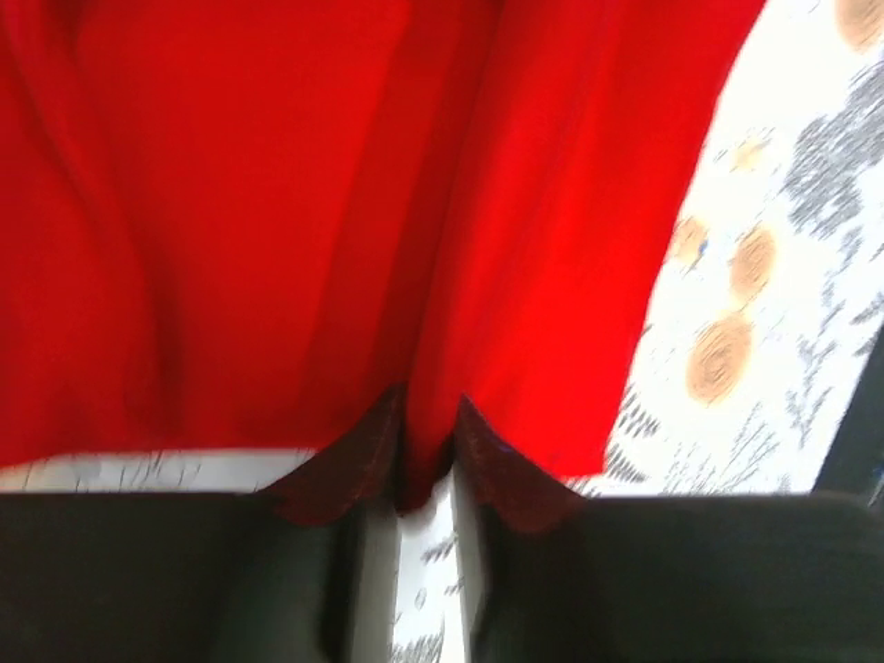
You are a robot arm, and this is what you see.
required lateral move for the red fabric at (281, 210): Left.
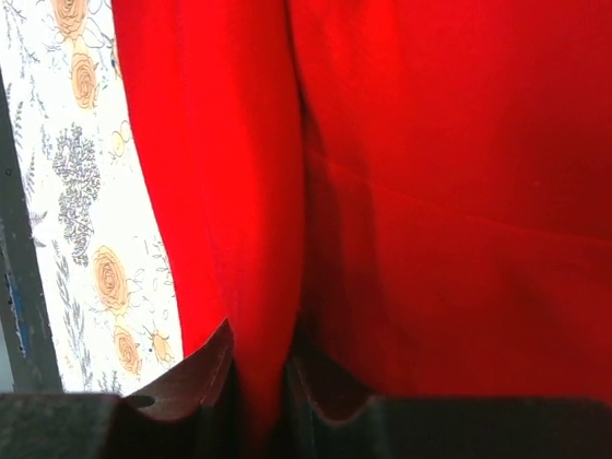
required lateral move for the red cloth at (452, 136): Right.
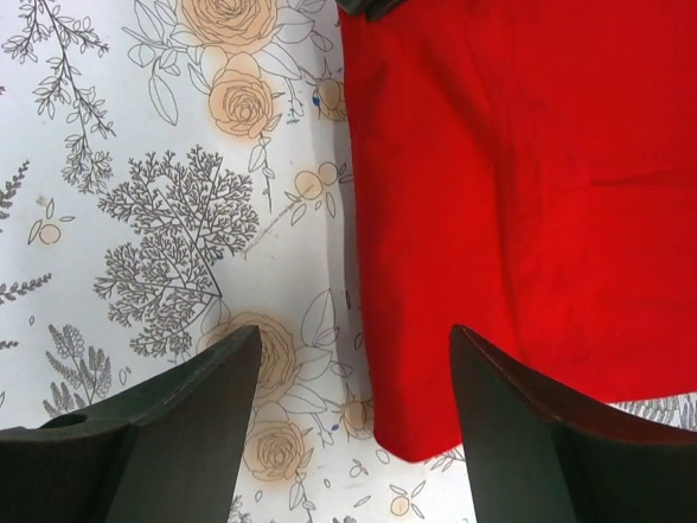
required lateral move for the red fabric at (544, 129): Right.
